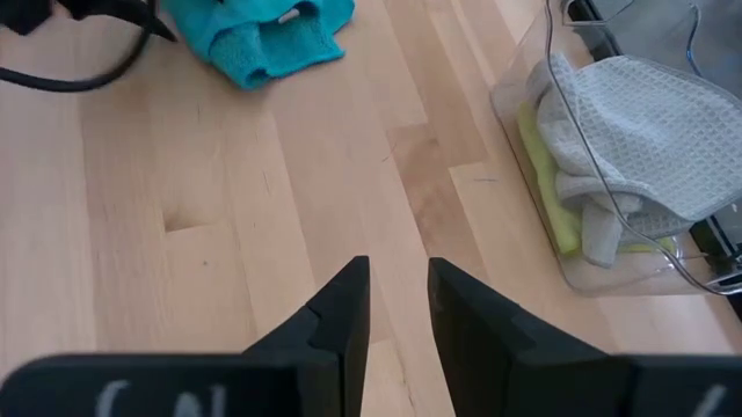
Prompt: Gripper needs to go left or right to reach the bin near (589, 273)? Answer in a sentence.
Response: The side of the gripper that the bin near (589, 273) is on is the right.

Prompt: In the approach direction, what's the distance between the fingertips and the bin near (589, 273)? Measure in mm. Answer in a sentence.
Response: Along where the gripper points, the separation between its tips and the bin near (589, 273) is 192 millimetres.

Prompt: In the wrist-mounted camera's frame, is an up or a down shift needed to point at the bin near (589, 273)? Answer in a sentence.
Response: As shown by the wrist cam, the gripper reaches the bin near (589, 273) in aim by moving down.

